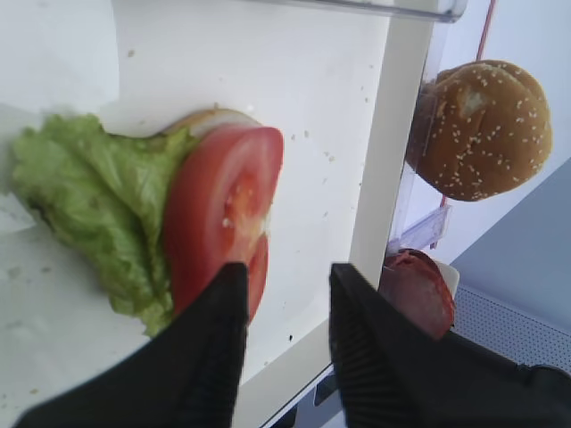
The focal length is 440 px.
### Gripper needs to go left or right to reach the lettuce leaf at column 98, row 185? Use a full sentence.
Aligning the TCP with the lettuce leaf at column 98, row 185 requires a shift to the left.

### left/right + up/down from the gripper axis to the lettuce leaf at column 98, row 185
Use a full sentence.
The alignment correction needed for the lettuce leaf at column 98, row 185 in the tool frame is 0.060 meters to the left and 0.022 meters up.

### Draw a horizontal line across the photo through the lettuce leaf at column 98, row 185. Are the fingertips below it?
Yes.

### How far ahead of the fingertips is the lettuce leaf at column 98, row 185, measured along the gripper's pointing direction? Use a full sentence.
In the pointing direction, the distance still to close between the jaws and the lettuce leaf at column 98, row 185 is 0.027 meters.

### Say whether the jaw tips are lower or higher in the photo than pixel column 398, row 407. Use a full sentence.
In the photo, the jaw tips appear higher than pixel column 398, row 407.

